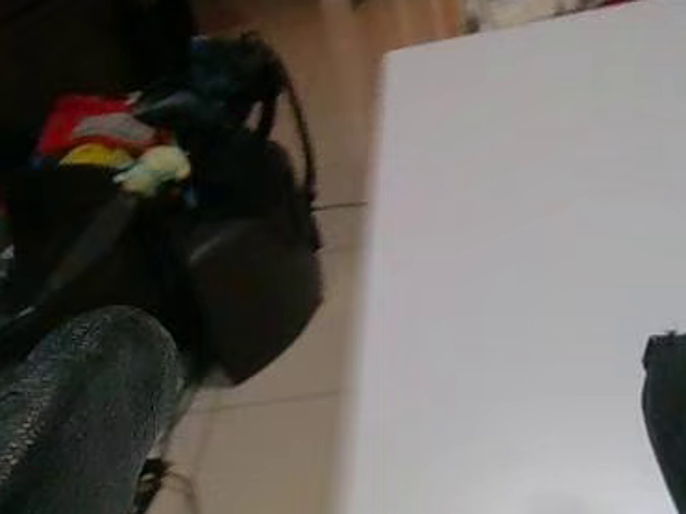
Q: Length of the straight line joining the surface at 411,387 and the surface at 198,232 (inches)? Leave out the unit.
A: 32.1
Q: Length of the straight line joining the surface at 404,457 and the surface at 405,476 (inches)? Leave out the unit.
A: 0.4
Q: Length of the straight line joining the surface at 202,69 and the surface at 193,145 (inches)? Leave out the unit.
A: 5.2
